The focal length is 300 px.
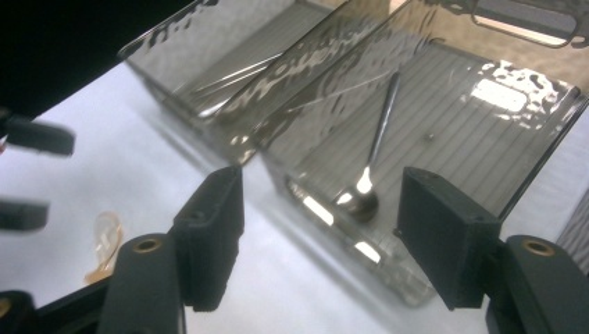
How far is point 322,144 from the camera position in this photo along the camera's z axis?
29.0 centimetres

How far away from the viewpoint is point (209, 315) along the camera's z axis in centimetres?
22.7

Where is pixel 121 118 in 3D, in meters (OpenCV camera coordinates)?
(-0.207, -0.058, 0.360)

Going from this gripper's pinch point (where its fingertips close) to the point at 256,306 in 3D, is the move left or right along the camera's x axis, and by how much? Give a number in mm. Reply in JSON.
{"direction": "left", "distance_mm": 37}

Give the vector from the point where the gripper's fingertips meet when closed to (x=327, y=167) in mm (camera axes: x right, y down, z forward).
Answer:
(21, -6, 163)

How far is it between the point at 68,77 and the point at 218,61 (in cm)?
25.6

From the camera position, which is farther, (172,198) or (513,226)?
(172,198)

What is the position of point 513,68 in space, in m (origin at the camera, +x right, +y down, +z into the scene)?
(0.220, -0.099, 0.301)

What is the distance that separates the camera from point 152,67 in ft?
1.085

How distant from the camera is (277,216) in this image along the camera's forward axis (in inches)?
10.25

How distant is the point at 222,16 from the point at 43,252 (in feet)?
1.019

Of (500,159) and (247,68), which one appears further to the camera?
(247,68)

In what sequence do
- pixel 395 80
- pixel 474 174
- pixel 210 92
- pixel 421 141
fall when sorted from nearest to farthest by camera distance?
1. pixel 474 174
2. pixel 421 141
3. pixel 395 80
4. pixel 210 92

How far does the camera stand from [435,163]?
25.9 centimetres

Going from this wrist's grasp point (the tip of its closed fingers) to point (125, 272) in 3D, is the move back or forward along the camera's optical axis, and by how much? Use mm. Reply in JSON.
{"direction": "back", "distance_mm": 54}

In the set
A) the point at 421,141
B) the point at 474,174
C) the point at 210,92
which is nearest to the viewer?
the point at 474,174

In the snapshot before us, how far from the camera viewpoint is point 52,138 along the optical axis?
9.14 inches

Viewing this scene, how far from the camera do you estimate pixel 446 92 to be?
0.981ft

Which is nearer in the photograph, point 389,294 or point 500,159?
point 389,294

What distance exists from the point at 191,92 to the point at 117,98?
10.4 centimetres

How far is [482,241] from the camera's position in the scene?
69mm

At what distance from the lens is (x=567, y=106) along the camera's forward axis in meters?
0.268

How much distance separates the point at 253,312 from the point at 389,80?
0.847ft

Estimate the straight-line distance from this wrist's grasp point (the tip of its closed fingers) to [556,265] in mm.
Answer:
69

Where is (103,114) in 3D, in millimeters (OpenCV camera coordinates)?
(-235, -65, 369)

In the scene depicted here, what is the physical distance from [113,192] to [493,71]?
1.325 feet
